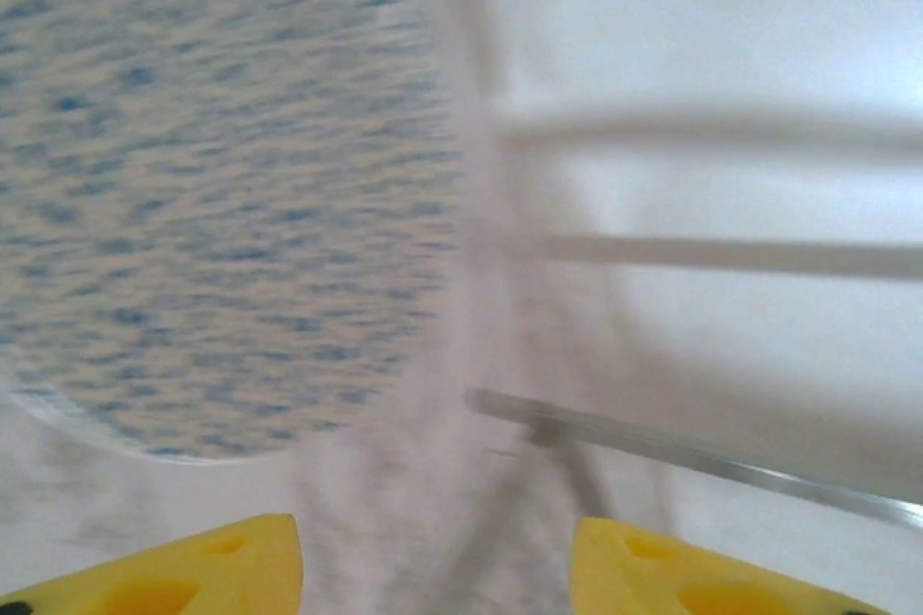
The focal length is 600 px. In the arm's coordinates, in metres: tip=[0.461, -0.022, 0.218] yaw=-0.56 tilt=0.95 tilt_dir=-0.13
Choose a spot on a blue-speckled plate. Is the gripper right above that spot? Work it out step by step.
Blue-speckled plate: at (198, 190)
Where the gripper would land: (35, 388)
Error right in the picture ≈ 0.066 m
Error up in the picture ≈ 0.072 m
Picture right, in the arm's axes = (cos(yaw), sin(yaw)) = (cos(-0.56), sin(-0.56)) = (0.847, -0.531)
Picture up, in the arm's axes = (-sin(yaw), cos(yaw)) = (0.531, 0.847)
Move = error right × picture right + error up × picture up = 0.066 × (0.847, -0.531) + 0.072 × (0.531, 0.847) = (0.094, 0.026) m
Target = tip + move = (0.461, -0.022) + (0.094, 0.026) = (0.555, 0.004) m
Distance to move = √(0.094² + 0.026²) = 0.098 m
Lined up (within 0.02 m)? 0.098 ≥ 0.02, so no
